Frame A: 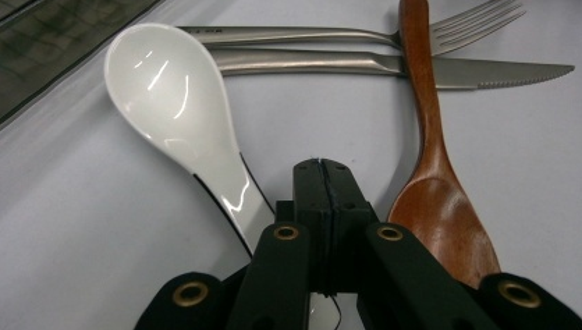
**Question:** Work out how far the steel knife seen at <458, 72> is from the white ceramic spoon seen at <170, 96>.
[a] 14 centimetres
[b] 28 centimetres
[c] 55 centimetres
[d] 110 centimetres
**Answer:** [a]

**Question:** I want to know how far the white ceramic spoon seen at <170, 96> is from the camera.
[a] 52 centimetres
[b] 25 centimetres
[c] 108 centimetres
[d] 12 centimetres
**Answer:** [d]

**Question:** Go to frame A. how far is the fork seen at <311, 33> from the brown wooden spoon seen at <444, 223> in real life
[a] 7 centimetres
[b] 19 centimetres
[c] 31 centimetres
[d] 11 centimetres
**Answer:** [d]

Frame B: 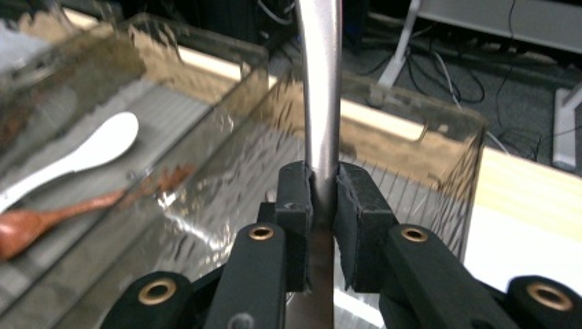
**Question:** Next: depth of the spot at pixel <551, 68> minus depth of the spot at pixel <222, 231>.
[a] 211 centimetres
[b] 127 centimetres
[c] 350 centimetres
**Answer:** [b]

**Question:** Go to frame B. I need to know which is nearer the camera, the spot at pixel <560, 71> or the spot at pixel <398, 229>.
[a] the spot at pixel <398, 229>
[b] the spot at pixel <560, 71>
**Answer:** [a]

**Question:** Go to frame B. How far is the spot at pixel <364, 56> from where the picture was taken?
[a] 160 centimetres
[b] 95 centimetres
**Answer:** [a]

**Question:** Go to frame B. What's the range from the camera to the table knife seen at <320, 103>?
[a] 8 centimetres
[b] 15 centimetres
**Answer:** [a]

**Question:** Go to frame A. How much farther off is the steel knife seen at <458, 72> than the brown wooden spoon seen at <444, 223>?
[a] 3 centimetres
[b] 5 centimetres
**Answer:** [b]

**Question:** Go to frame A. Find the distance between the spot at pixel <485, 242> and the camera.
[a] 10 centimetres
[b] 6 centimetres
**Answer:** [a]

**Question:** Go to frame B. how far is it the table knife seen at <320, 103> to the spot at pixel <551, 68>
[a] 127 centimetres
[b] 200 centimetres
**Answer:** [b]

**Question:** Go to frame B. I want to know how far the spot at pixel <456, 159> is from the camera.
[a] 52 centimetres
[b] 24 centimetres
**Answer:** [b]

